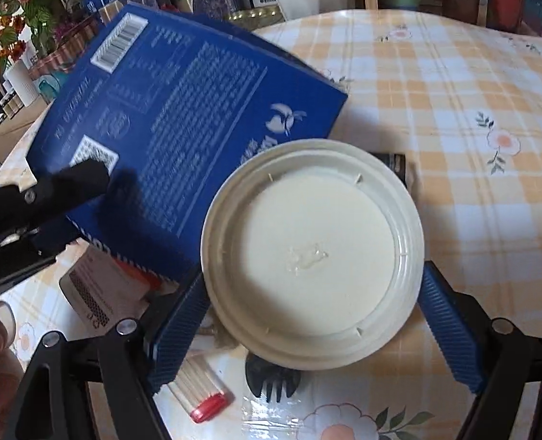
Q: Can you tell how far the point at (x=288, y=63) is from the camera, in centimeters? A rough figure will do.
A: 14 centimeters.
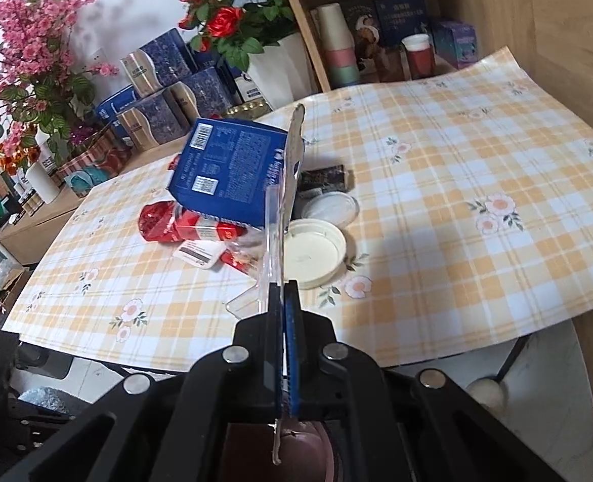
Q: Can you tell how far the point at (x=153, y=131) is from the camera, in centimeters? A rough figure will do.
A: 91 centimeters.
